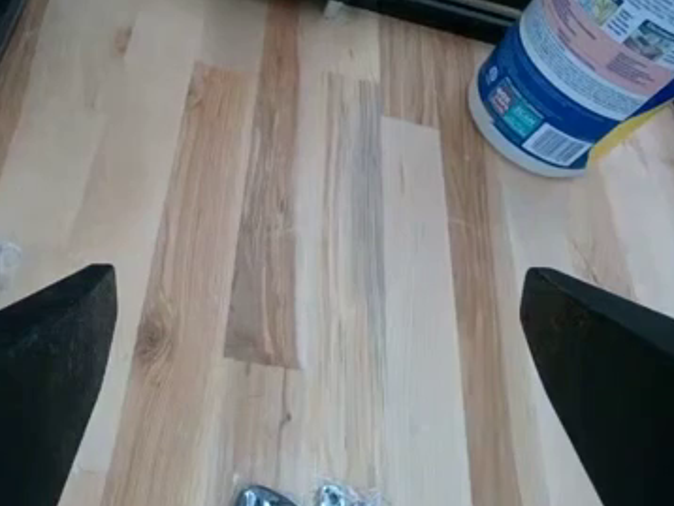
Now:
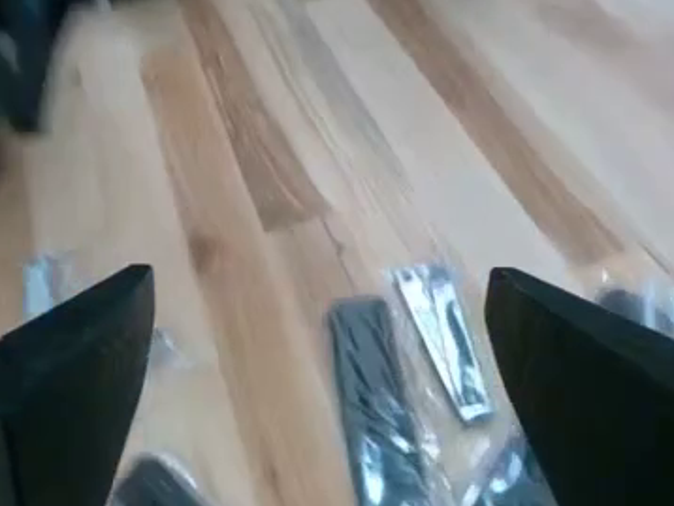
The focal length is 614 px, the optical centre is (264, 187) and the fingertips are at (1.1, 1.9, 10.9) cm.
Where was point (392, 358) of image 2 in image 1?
out of view
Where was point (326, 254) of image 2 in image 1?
[269, 418]
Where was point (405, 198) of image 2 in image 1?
[372, 402]
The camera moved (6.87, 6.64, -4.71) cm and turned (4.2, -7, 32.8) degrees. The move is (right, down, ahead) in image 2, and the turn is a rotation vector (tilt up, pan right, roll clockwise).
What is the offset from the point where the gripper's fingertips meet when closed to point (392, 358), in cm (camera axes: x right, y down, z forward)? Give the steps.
Match in image 1: out of view, so can't triangulate
Depth ≈ 28.5 cm
Right of the camera = (x − centre x) × depth ÷ focal length = (392 − 264) × 28.5 ÷ 614 = 5.9 cm
Down from the camera = (y − centre y) × depth ÷ focal length = (358 − 187) × 28.5 ÷ 614 = 7.9 cm
Offset = (right, down, depth) − fingertips = (5.9, 7.9, 28.5) − (1.1, 1.9, 10.9) = (4.8, 6.0, 17.6) cm
Would closing now pinch that exact spot? no
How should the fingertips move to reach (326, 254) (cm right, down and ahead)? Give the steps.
Match in image 1: (269, 418)
Lens distortion: small
Without the rotation = (269, 418) rotated by (-4.2, 7, -32.8) degrees = (486, 411)
Shift in x = 486 − 326 = 160 px
Pixels from centre = 486 − 264 = 222 px
Depth = (focal length × move right − pixels from centre × move ahead) ÷ shift = (614 × 6.87 − 222 × (-4.71)) ÷ 160 = (4218.18 − (-1045.62)) ÷ 160 = 5263.8 ÷ 160 = 32.9 cm
Right of the camera = (x − centre x) × depth ÷ focal length = (326 − 264) × 32.9 ÷ 614 = 3.3 cm
Down from the camera = (y − centre y) × depth ÷ focal length = (254 − 187) × 32.9 ÷ 614 = 3.6 cm
Offset = (right, down, depth) − fingertips = (3.3, 3.6, 32.9) − (1.1, 1.9, 10.9) = (2.2, 1.7, 22.0) cm
Would closing now pinch that exact spot? no
